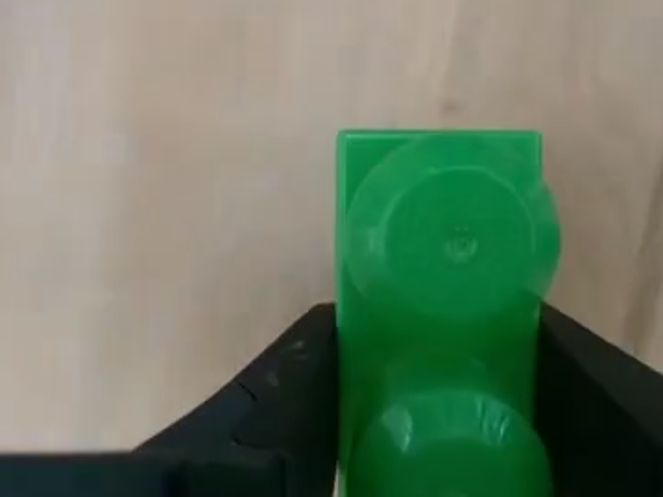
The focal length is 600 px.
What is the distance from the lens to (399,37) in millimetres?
121

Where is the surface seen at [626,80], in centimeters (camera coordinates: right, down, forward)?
(5.9, -3.4, 11.5)

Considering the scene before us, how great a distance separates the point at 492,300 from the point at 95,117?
9.4 centimetres

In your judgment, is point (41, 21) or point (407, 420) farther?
point (41, 21)

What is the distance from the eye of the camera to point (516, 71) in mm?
118

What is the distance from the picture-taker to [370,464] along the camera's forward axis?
0.261 ft

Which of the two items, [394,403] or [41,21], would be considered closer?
[394,403]

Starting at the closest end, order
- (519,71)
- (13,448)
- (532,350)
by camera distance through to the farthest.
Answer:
1. (532,350)
2. (519,71)
3. (13,448)

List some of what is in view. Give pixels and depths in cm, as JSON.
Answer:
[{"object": "small green studded brick", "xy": [446, 368], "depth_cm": 8.4}]

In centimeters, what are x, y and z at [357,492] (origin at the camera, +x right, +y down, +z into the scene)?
(0.4, 3.3, 8.2)

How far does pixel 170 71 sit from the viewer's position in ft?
0.418

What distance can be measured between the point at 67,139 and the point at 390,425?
0.313 feet

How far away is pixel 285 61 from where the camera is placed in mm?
124

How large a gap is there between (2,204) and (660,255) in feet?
0.458

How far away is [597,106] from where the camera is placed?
0.116 metres

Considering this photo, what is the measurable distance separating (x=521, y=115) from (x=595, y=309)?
42mm

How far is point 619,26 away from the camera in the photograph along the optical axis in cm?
11.5

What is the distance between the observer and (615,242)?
118 millimetres
